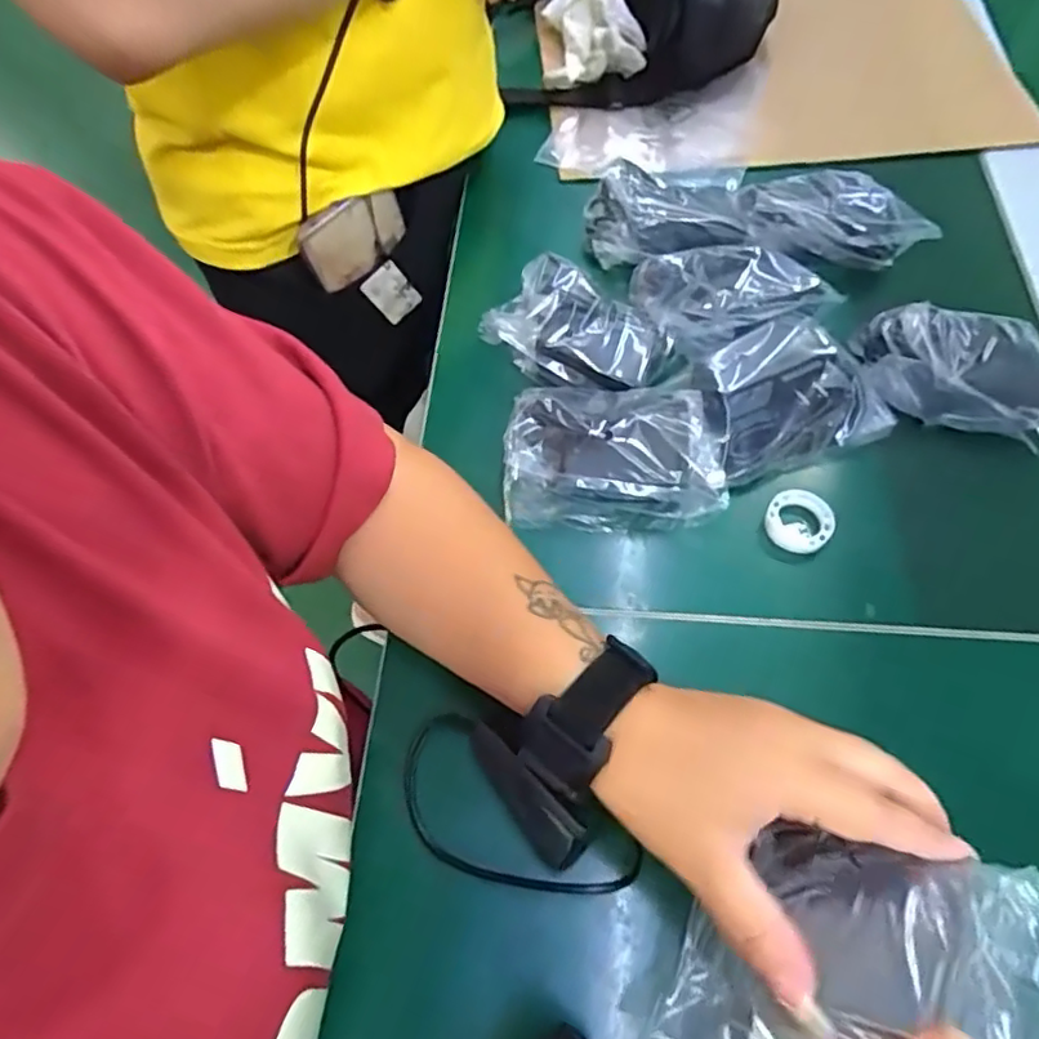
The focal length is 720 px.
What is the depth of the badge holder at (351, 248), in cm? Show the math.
Edge pixels: (303, 259), (399, 206)
True span ≈ 7.4 cm
Span in the image = √((399 - 303)² + (259 - 206)²) = 110 px
Depth = focal length × true span / span in the image = 720 × 7.4 / 110 = 48.4 cm
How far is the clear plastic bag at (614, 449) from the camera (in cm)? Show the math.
Edge pixels: (503, 458), (723, 461)
True span ≈ 12.5 cm
Span in the image = √((723 - 503)² + (461 - 458)²) = 220 px
Depth = focal length × true span / span in the image = 720 × 12.5 / 220 = 40.9 cm
